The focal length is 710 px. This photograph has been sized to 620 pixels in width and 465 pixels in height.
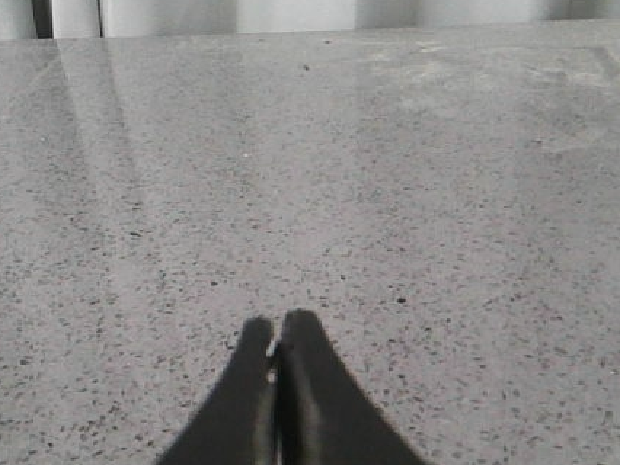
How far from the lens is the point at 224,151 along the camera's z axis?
0.409 meters

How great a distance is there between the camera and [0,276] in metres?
0.298

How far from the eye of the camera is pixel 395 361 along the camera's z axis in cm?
25.0

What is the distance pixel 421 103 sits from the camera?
0.469m

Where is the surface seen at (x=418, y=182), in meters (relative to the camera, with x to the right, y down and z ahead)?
(0.055, -0.026, 0.369)

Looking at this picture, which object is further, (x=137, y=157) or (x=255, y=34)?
(x=255, y=34)

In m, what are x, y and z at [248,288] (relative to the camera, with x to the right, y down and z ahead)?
(-0.025, 0.022, 0.288)

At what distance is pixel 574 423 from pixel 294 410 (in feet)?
0.534

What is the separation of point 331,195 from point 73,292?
134 millimetres

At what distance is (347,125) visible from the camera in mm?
439

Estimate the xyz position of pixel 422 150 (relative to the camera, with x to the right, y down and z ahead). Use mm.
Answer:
(63, -46, 403)

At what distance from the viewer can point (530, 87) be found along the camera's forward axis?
49.2 centimetres

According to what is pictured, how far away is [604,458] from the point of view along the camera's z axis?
214 mm

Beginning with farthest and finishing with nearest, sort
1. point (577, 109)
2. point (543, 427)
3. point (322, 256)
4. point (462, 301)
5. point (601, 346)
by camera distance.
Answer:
point (577, 109) → point (322, 256) → point (462, 301) → point (601, 346) → point (543, 427)

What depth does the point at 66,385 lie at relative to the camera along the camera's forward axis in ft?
0.790

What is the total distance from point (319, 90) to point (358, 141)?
94mm

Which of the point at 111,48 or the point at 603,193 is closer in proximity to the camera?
the point at 603,193

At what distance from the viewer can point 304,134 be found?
428mm

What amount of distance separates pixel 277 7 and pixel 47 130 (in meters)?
0.278

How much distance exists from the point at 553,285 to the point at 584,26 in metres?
0.421

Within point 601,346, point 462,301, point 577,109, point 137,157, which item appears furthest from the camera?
point 577,109

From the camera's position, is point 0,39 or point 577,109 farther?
point 0,39
